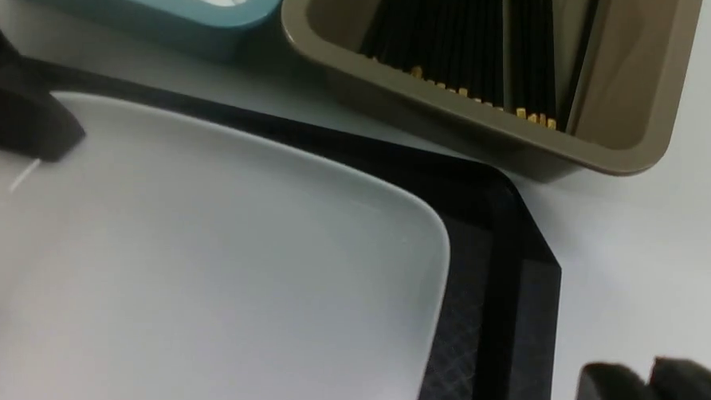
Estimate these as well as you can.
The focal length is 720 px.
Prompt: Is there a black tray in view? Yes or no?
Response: Yes

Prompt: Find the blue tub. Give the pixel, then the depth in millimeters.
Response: x=132, y=8, 427 millimetres

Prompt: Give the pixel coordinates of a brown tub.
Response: x=649, y=143

